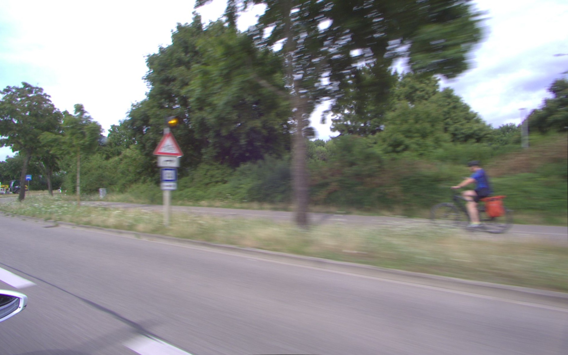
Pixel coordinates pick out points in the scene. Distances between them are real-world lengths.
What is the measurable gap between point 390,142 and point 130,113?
19368 millimetres

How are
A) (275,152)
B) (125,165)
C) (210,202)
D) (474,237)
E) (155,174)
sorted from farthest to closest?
(125,165) > (155,174) > (275,152) > (210,202) > (474,237)

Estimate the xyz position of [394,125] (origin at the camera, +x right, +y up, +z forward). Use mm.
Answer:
(8937, 4460, 23602)

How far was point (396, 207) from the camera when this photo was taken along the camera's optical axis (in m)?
11.1

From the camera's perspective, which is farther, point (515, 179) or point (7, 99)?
point (7, 99)

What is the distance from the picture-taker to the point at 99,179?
97.7 ft

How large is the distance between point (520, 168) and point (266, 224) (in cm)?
1017

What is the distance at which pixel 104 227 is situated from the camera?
986cm

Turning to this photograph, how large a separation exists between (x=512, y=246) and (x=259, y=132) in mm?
13541

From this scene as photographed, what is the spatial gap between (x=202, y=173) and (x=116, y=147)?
161 feet

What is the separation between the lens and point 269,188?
15193mm

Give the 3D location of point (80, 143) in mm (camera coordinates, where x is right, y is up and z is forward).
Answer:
(-9789, 1844, 13942)

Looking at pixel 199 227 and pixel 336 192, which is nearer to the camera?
pixel 199 227

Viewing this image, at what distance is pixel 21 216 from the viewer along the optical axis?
1477cm

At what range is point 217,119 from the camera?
11.6m

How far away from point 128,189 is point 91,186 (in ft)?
22.0

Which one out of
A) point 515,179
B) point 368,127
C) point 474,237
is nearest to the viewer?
point 474,237

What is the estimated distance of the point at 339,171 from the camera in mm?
14592

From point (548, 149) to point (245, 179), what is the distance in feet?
44.3

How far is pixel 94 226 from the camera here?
10232 millimetres

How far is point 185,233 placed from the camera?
7.93m

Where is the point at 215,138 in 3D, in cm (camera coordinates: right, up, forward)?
(-399, 246, 1683)

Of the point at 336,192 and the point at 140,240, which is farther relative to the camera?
the point at 336,192
